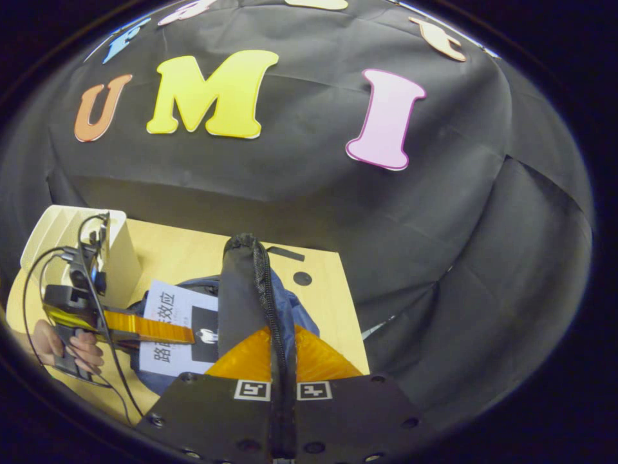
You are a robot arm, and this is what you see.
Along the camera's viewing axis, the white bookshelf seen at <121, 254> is 330 millimeters out.
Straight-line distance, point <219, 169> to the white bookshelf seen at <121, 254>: 357 millimeters.
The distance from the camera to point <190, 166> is 509 millimeters.
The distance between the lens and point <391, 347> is 730 millimeters.
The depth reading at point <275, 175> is 536 millimeters.
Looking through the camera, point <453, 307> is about 549 millimeters away.
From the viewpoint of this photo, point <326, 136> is 477 millimeters away.
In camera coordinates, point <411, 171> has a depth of 514 millimeters.
